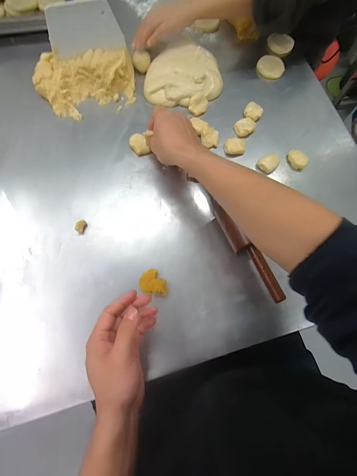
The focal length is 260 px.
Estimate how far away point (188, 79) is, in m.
0.558
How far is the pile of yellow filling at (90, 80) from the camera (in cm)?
54.3
